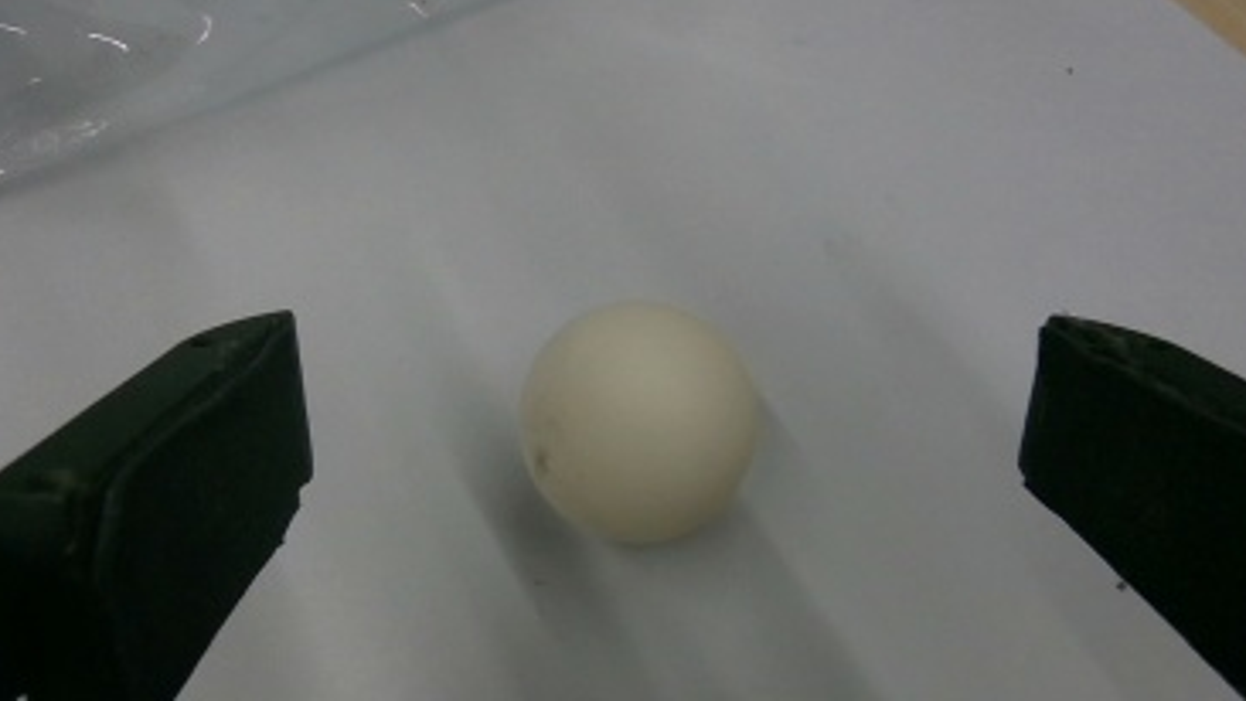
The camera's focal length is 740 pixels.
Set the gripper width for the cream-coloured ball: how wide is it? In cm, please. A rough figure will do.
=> 4 centimeters
